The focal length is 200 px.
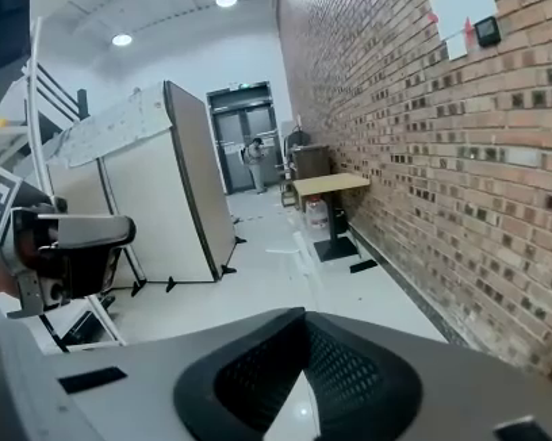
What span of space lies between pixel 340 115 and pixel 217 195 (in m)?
1.578

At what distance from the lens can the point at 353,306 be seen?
1276 millimetres

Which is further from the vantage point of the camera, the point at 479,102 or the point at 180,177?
the point at 180,177

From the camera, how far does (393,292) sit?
4.214 ft

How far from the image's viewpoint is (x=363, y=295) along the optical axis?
134.6cm

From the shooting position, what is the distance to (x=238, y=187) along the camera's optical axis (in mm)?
6250

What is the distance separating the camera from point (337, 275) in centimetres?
164.4

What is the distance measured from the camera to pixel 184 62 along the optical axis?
491.2cm

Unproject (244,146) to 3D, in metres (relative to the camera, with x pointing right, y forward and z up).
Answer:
(-0.980, 5.910, 2.192)

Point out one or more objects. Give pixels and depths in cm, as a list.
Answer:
- small table (329,186): 163.8 cm
- partition panel (194,183): 171.1 cm

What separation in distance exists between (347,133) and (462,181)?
139.9 cm

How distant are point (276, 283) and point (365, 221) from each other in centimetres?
99.7

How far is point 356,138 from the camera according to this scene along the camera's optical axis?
1.631 metres

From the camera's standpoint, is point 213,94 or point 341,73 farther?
point 213,94

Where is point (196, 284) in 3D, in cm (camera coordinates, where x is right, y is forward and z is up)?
(-77.9, 193.8, -62.8)

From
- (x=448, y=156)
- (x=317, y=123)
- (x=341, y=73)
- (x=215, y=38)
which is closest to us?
(x=448, y=156)

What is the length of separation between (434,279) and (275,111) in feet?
19.862

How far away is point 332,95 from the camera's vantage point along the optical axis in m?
1.969
